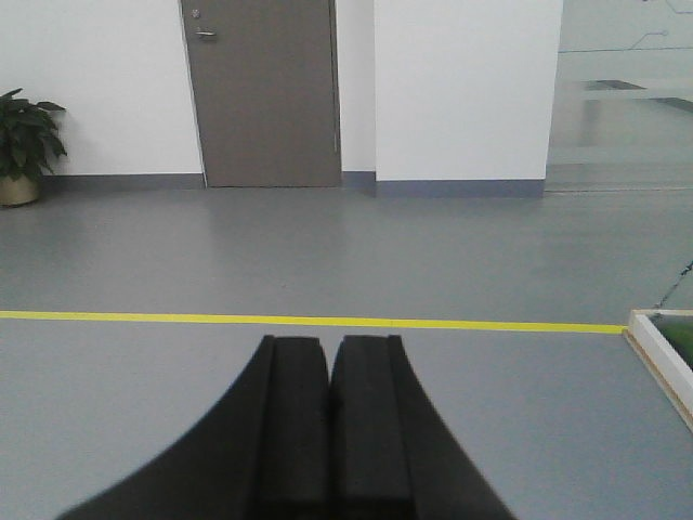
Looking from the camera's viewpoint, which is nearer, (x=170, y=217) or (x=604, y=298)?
(x=604, y=298)

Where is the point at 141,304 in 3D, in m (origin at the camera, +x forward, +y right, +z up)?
(2.101, -0.750, -0.272)

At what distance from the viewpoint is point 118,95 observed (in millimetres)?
3424

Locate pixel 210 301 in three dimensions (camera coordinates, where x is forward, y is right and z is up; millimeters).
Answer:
(2094, -480, -259)

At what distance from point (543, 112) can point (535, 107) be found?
0.159 feet

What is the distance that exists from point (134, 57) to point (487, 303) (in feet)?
8.579

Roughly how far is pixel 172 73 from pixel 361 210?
1.474 meters

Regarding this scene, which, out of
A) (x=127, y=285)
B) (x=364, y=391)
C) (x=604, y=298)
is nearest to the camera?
(x=364, y=391)

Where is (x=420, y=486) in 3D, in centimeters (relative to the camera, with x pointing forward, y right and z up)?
(8.6, 1.4, -4.0)

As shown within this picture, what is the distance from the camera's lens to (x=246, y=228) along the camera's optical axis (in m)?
2.849

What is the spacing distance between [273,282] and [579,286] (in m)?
1.207

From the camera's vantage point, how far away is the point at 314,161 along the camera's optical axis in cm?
345.1

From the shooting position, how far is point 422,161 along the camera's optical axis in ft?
10.254

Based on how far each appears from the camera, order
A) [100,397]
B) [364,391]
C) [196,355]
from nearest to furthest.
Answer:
[364,391], [100,397], [196,355]

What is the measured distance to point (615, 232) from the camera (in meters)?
2.556

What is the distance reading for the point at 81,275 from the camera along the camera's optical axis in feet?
7.834

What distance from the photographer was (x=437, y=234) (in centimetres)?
263.3

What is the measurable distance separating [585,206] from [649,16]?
104.0 centimetres

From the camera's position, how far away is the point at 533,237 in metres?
2.548

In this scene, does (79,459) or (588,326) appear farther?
(588,326)

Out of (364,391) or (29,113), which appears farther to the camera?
(29,113)

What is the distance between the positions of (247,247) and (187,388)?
42.58 inches

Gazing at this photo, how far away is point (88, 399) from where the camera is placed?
1567mm
